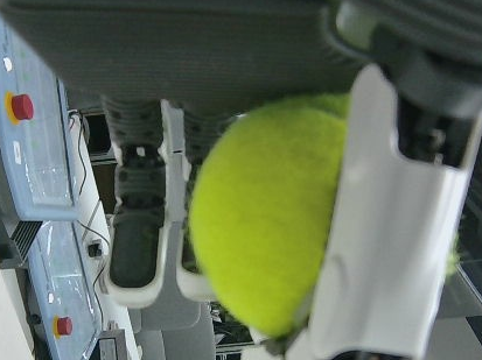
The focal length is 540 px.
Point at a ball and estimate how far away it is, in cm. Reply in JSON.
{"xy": [265, 189], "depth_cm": 10.4}
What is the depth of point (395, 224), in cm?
8.1
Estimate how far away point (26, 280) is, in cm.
81.7
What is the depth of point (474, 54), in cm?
6.6
